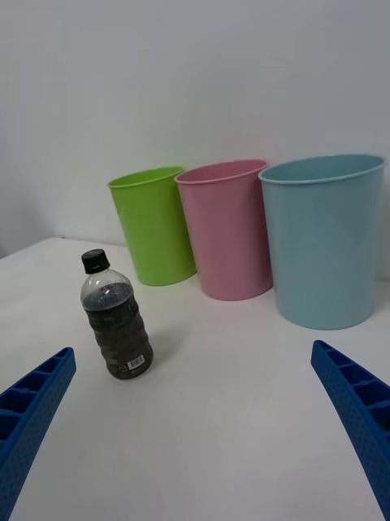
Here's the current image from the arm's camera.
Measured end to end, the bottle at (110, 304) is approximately 7.3 in.
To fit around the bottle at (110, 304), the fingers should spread 2.5 in.
